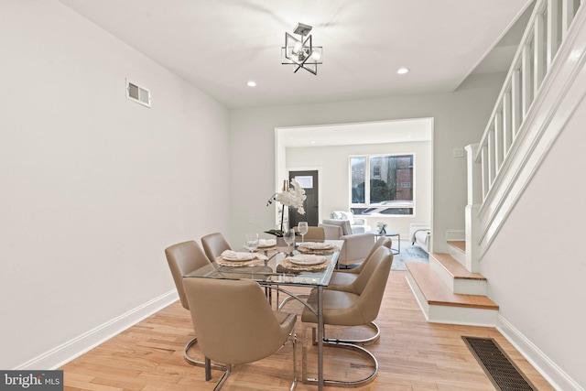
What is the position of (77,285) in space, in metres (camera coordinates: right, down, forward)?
(-1.72, 0.72, 2.38)

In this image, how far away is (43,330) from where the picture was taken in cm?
212

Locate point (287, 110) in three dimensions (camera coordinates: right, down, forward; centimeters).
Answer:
(-8, -138, 482)

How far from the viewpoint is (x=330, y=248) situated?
2.58 m

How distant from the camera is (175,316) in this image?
3.10 m

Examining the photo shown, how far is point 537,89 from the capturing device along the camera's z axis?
88.2 inches

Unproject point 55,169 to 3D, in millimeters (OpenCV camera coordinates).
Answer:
(-1767, -191, 2219)

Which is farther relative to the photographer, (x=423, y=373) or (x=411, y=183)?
(x=411, y=183)

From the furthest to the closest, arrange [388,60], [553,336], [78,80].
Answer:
[388,60]
[78,80]
[553,336]

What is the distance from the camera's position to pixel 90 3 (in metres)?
2.26

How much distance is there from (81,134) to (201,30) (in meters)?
1.34

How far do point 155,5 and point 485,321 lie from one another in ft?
12.8

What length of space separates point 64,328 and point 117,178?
1.28m

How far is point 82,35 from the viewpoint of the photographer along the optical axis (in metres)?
2.44

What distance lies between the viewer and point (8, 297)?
192 centimetres

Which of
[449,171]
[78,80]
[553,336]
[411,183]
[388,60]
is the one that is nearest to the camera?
[553,336]

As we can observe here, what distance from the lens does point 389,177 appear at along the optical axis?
27.6ft

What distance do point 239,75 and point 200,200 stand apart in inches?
68.2

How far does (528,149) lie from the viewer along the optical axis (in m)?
2.27

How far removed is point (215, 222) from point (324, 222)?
2.11m

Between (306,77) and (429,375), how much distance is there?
3.23 m

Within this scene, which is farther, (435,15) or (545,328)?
(435,15)

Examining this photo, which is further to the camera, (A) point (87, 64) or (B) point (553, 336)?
(A) point (87, 64)
